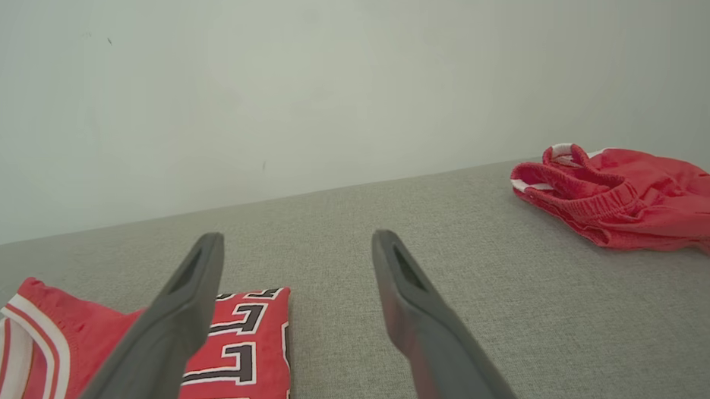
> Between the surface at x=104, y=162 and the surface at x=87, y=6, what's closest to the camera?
The surface at x=87, y=6.
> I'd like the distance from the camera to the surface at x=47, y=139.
60.1 centimetres.
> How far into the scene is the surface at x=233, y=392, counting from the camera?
19.2 centimetres.
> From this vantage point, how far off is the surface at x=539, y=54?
60.4 centimetres.
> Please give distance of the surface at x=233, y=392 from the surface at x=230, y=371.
1.3 centimetres.
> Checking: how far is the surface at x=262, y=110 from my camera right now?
60.7 centimetres.
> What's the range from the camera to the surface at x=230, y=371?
20.2 centimetres.
